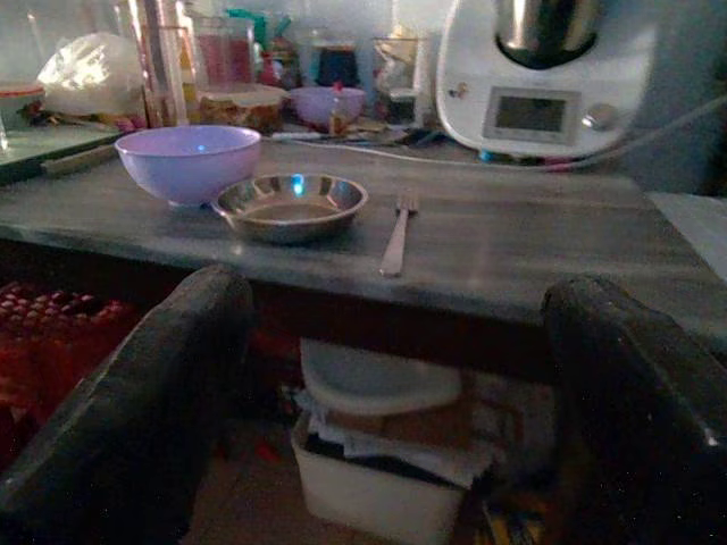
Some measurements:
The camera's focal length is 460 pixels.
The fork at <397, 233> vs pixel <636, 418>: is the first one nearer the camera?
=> Nope
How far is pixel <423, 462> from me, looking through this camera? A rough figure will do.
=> 73 centimeters
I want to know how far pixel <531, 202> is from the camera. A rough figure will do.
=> 50 centimeters
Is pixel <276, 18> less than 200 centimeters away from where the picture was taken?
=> Yep
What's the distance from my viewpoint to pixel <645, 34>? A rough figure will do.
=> 61 centimeters
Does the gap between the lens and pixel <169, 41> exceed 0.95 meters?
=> Nope
